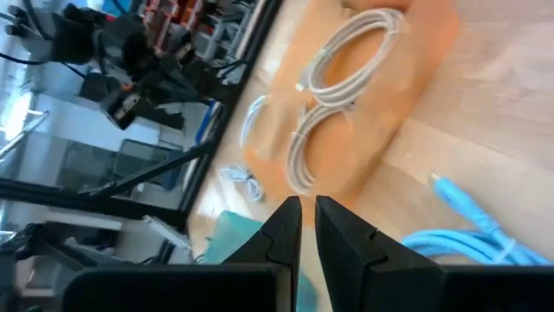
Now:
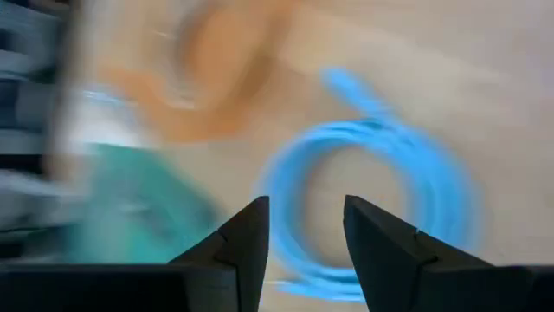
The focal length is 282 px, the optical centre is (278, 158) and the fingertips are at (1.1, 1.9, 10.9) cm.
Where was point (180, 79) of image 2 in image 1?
[302, 170]
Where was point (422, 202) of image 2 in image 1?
out of view
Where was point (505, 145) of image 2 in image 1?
out of view
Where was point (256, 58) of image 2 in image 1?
[368, 161]
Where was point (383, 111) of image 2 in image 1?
[493, 227]
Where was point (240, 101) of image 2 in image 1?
[350, 195]
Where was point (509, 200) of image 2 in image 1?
out of view
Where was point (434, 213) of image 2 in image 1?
out of view
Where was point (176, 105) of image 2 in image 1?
[298, 191]
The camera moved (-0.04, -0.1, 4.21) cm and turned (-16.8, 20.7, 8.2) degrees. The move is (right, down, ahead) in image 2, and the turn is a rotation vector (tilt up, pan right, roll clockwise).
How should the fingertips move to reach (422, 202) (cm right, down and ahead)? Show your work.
In image 1: out of view, so can't triangulate
Estimated depth ≈ 17.6 cm
Right of the camera = (x − centre x) × depth ÷ focal length = (422 − 278) × 17.6 ÷ 282 = 9.0 cm
Down from the camera = (y − centre y) × depth ÷ focal length = (202 − 158) × 17.6 ÷ 282 = 2.7 cm
Offset = (right, down, depth) − fingertips = (9.0, 2.7, 17.6) − (1.1, 1.9, 10.9) = (7.9, 0.8, 6.7) cm
Between the fingers? no
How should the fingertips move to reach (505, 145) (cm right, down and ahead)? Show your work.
In image 1: out of view, so can't triangulate
Estimated depth ≈ 15.2 cm
Right of the camera ≈ 12.4 cm
Down from the camera ≈ -0.7 cm
Offset = (right, down, depth) − fingertips = (12.4, -0.7, 15.2) − (1.1, 1.9, 10.9) = (11.3, -2.6, 4.3) cm
Between the fingers? no
